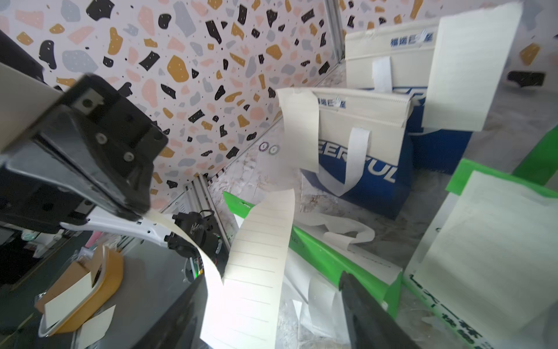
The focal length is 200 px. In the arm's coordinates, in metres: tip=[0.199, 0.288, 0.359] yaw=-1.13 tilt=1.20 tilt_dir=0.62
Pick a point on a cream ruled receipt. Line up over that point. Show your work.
Cream ruled receipt: pixel (254, 270)
Where the gripper would land: (328, 314)
Error right in the image ~ -0.038 m
Error up in the image ~ 0.020 m
Image right, in the arm's axes = (cos(yaw), sin(yaw)) = (cos(-1.13), sin(-1.13)) = (0.427, -0.904)
Image up, in the arm's axes = (-sin(yaw), cos(yaw)) = (0.904, 0.427)
Move = error right * image right + error up * image up = -0.038 * (0.427, -0.904) + 0.020 * (0.904, 0.427) = (0.002, 0.043) m
New position = tip + move = (0.199, 0.288) + (0.002, 0.043) = (0.201, 0.331) m
Length of the move = sqrt(0.002**2 + 0.043**2) = 0.043 m
Lined up before the move (within 0.02 m)? 0.043 >= 0.02, so no
